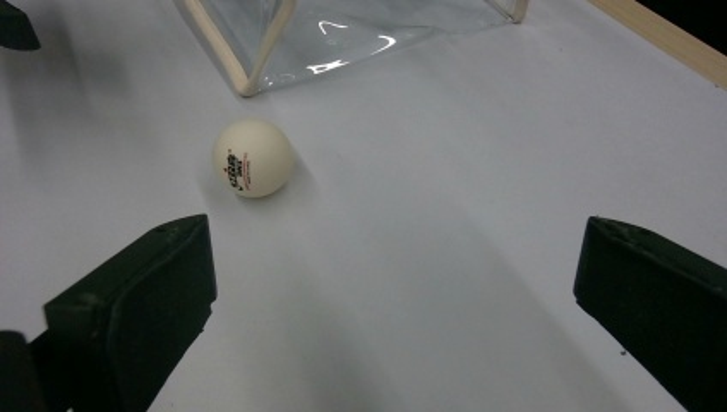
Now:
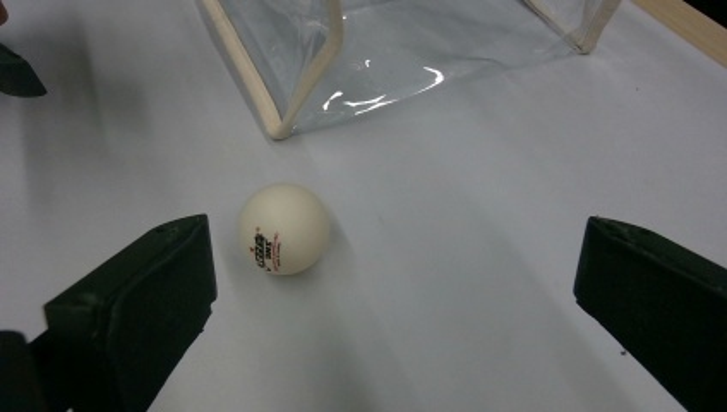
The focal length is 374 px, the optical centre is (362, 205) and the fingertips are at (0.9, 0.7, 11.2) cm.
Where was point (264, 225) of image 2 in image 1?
[235, 148]
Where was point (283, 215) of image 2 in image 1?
[252, 142]
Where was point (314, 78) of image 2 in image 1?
[275, 35]
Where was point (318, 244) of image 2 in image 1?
[284, 170]
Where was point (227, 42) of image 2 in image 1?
[196, 17]
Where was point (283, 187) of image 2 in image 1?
[251, 121]
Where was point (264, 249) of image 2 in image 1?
[236, 167]
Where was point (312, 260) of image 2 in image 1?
[280, 183]
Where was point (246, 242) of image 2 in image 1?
[220, 165]
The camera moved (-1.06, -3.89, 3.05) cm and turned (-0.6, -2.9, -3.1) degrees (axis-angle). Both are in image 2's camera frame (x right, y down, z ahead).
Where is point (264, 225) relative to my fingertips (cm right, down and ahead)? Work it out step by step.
In image 1: (235, 148)
Lens distortion: small
Corrected for the turn = (235, 148) rotated by (0.6, 2.9, 3.1) degrees = (259, 139)
Shift in y = 139 − 225 = -86 px
Pixels from centre = 139 − 205 = -66 px
Depth = (focal length × move down − pixels from centre × move ahead) / shift = (374 × (-3.89) − (-66) × 3.05) / (-86) = (-1454.86 − (-201.3)) / (-86) = -1253.56 / (-86) = 14.6 cm
Right of the camera = (x − centre x) × depth / focal length = (264 − 362) × 14.6 / 374 = -3.8 cm
Down from the camera = (y − centre y) × depth / focal length = (225 − 205) × 14.6 / 374 = 0.8 cm
From the fingertips = (right, down, depth) − fingertips = (-3.8, 0.8, 14.6) − (0.9, 0.7, 11.2) = (-4.7, 0.1, 3.4) cm
Between the fingers? no
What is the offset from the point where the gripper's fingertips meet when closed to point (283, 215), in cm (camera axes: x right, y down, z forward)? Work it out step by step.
In image 1: (252, 142)
Lens distortion: small
Corrected for the turn = (252, 142) rotated by (0.6, 2.9, 3.1) degrees = (276, 134)
Shift in y = 134 − 215 = -81 px
Pixels from centre = 134 − 205 = -71 px
Depth = (focal length × move down − pixels from centre × move ahead) / shift = (374 × (-3.89) − (-71) × 3.05) / (-81) = (-1454.86 − (-216.55)) / (-81) = -1238.31 / (-81) = 15.3 cm
Right of the camera = (x − centre x) × depth / focal length = (283 − 362) × 15.3 / 374 = -3.2 cm
Down from the camera = (y − centre y) × depth / focal length = (215 − 205) × 15.3 / 374 = 0.4 cm
From the fingertips = (right, down, depth) − fingertips = (-3.2, 0.4, 15.3) − (0.9, 0.7, 11.2) = (-4.1, -0.3, 4.1) cm
Between the fingers? no
